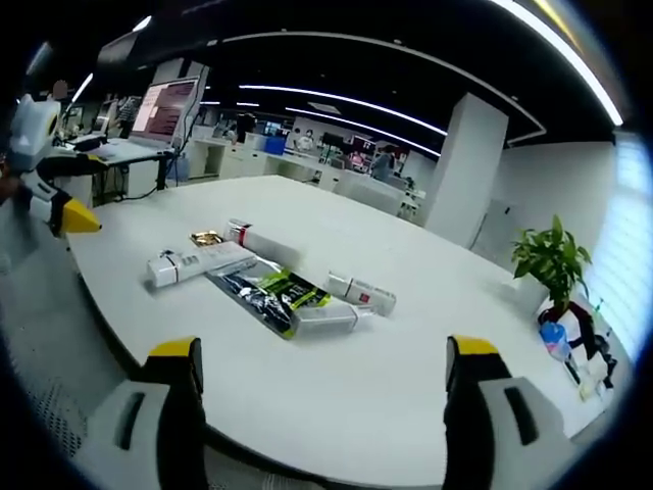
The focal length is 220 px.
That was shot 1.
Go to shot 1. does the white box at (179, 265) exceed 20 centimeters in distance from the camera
yes
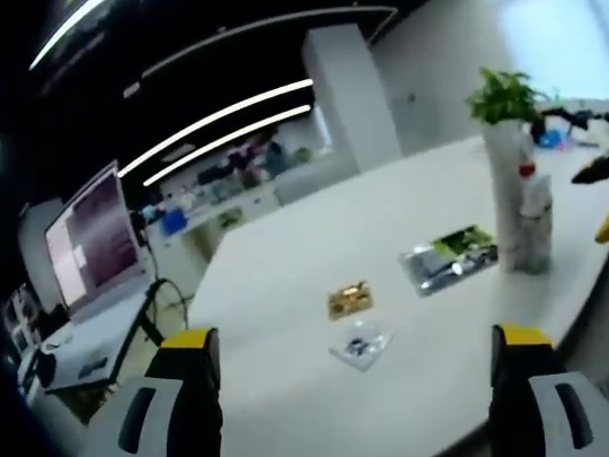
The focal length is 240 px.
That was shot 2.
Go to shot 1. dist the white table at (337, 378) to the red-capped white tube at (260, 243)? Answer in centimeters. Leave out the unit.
26.3
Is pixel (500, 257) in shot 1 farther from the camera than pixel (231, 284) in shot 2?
yes
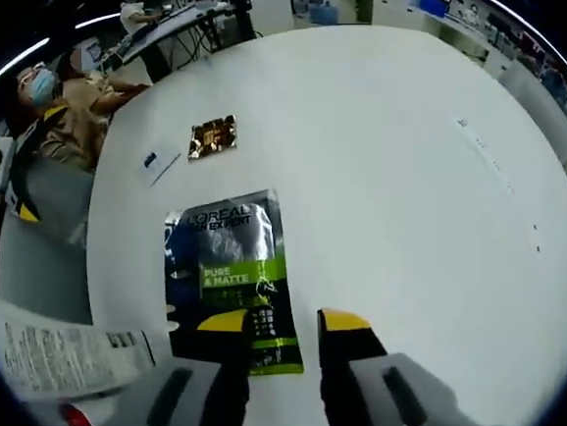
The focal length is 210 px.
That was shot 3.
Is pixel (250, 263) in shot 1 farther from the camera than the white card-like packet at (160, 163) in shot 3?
yes
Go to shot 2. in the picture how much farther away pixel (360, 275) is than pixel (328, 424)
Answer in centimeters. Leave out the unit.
21.4
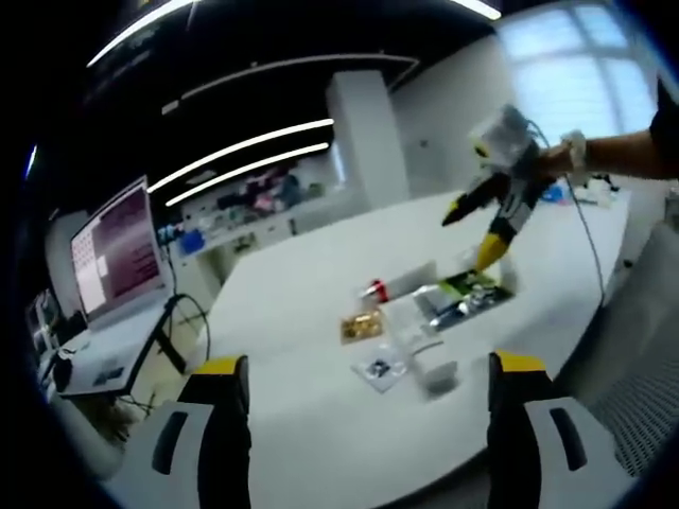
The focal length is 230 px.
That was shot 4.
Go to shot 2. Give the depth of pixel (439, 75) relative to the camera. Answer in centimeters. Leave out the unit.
208.4
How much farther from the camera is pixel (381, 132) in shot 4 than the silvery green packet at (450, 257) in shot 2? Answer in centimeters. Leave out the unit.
225.3
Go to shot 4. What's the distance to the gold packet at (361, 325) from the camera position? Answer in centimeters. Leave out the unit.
34.3
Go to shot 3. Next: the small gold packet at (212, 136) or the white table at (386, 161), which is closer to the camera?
white table
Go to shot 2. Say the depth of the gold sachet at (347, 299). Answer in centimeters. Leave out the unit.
33.9
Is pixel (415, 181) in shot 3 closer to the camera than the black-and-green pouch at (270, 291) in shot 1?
yes
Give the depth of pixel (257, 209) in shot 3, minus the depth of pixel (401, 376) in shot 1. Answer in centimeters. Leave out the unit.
-4.0
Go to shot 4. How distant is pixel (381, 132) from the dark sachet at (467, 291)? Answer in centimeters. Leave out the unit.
279.7
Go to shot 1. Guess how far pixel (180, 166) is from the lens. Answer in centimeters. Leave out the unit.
274.8
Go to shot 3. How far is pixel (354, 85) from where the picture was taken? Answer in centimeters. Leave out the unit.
24.6
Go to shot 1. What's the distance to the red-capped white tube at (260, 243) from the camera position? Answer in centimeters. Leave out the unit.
37.8
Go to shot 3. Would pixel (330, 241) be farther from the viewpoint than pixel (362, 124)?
no
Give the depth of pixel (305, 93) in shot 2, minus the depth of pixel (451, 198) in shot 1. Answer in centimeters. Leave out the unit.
227.5
